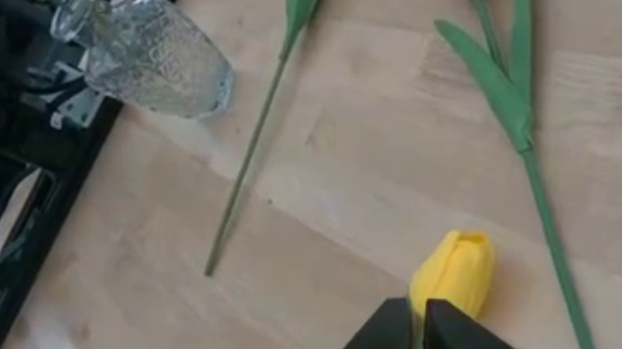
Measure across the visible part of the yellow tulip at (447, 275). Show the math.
Real size ≈ 3.4 cm
Edges: (414, 275), (491, 275)
Size in the image = 491 − 414 = 77 px
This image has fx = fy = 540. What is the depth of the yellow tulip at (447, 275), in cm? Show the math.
Depth = focal length × real size ÷ size in the image = 540 × 3.4 ÷ 77 = 23.8 cm
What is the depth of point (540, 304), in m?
0.240
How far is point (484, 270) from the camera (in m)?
0.234
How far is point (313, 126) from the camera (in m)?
0.374
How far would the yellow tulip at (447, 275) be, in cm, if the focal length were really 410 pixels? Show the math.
Depth = focal length × real size ÷ size in the image = 410 × 3.4 ÷ 77 = 18.1 cm
